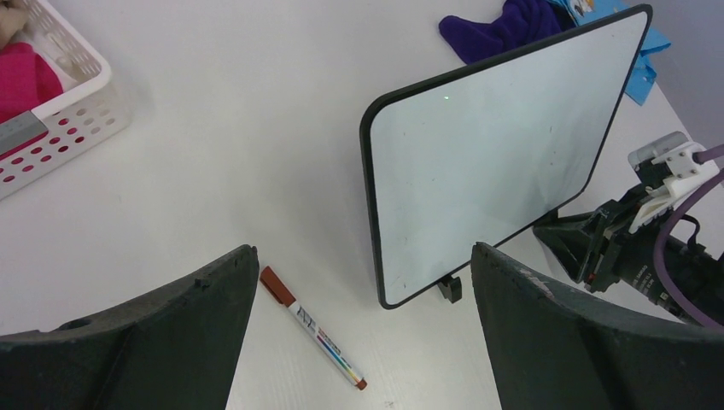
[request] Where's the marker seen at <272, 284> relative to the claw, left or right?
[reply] left
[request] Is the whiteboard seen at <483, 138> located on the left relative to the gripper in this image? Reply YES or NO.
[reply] NO.
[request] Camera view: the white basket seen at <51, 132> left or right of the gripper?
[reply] left
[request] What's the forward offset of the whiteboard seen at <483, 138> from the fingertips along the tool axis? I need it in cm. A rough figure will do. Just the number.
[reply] 14
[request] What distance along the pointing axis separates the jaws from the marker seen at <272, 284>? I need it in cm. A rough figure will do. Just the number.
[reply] 8
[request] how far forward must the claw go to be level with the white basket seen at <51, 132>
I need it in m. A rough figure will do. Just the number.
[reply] 0.15
